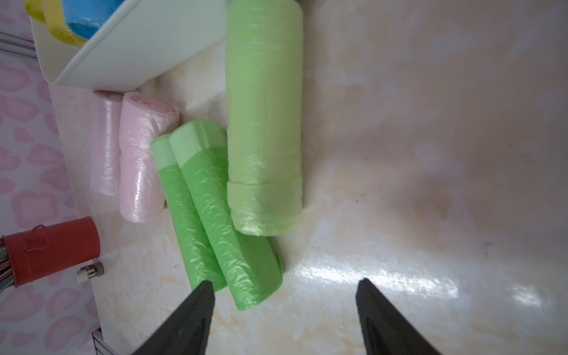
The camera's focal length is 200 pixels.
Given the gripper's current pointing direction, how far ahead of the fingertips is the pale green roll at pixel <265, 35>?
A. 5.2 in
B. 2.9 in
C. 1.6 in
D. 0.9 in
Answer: B
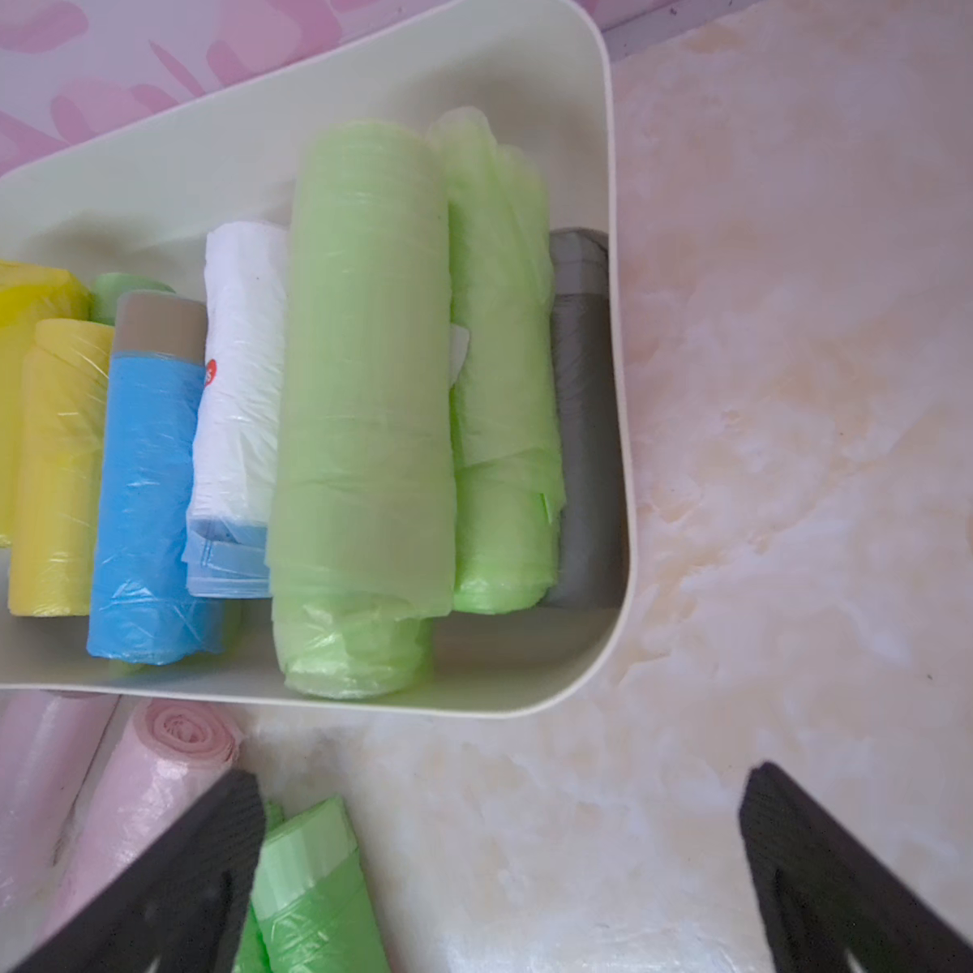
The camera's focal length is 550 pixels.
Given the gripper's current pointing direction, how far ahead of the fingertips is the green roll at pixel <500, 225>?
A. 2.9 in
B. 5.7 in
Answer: B
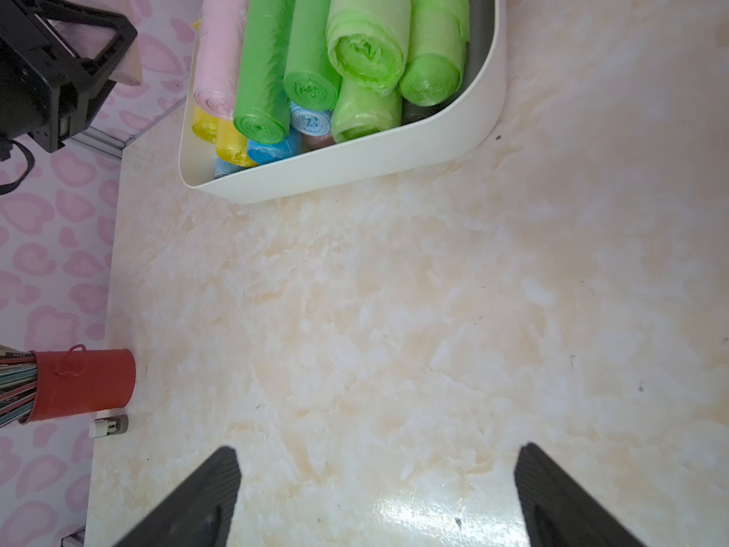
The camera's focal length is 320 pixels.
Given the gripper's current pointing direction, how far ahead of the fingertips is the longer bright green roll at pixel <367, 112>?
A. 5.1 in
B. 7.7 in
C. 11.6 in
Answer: B
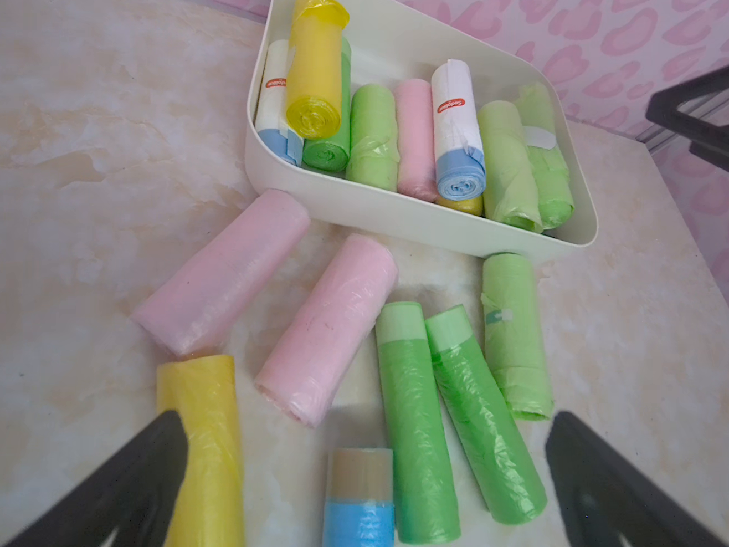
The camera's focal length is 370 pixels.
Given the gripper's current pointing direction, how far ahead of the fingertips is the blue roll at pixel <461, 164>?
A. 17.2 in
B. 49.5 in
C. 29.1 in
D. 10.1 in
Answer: D
